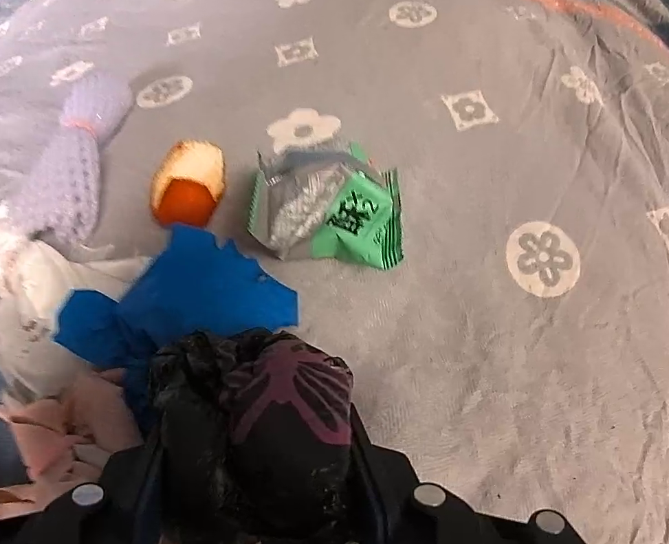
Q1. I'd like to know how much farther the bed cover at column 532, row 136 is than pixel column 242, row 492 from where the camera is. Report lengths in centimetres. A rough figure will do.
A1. 16 cm

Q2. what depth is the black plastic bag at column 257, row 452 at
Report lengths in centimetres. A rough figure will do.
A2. 9 cm

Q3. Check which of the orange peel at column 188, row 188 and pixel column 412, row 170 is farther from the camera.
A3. pixel column 412, row 170

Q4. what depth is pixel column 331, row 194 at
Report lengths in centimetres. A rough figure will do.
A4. 18 cm

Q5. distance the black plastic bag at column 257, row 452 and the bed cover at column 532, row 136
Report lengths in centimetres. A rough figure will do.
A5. 26 cm

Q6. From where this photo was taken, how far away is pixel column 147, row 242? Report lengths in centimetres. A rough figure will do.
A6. 21 cm

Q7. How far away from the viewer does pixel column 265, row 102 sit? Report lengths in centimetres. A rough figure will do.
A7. 28 cm

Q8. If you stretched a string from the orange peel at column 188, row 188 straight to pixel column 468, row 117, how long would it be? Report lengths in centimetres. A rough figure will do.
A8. 19 cm

